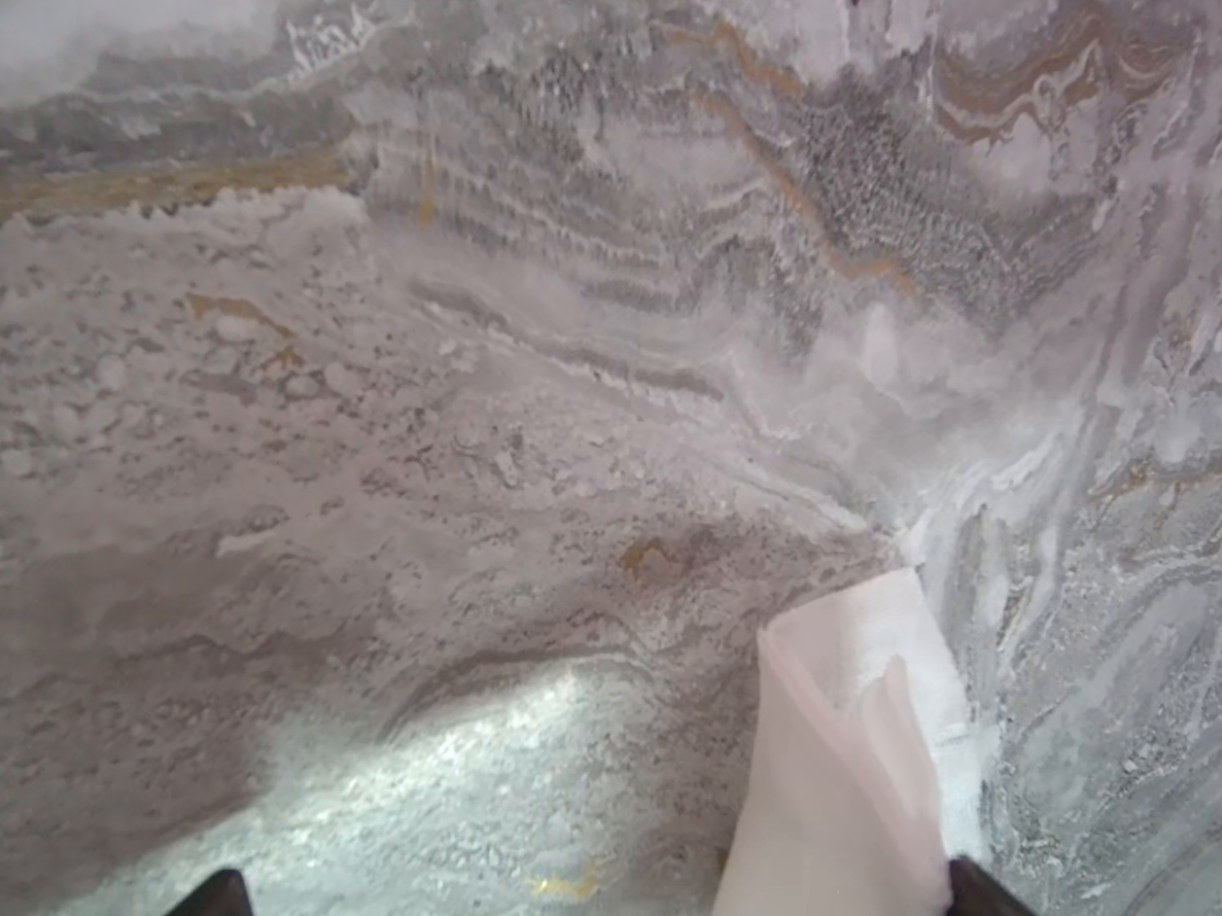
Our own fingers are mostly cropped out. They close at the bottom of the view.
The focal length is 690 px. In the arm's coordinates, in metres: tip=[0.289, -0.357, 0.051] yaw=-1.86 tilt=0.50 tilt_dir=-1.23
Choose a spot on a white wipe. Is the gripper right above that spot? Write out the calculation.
White wipe: pixel (868, 908)
Where the gripper would land: (515, 762)
Gap right in the picture ≈ 0.031 m
Gap up in the picture ≈ 0.002 m
Picture right, in the arm's axes = (cos(yaw), sin(yaw)) = (cos(-1.86), sin(-1.86)) = (-0.285, -0.958)
Picture up, in the arm's axes = (-sin(yaw), cos(yaw)) = (0.958, -0.285)
Move = gap right × picture right + gap up × picture up = 0.031 × (-0.285, -0.958) + 0.002 × (0.958, -0.285) = (-0.007, -0.030) m
Goal = tip + move = (0.289, -0.357) + (-0.007, -0.030) = (0.282, -0.387) m
Length of the move = √((-0.007)² + (-0.030)²) = 0.031 m
Lined up (within 0.02 m)? 0.031 ≥ 0.02, so no
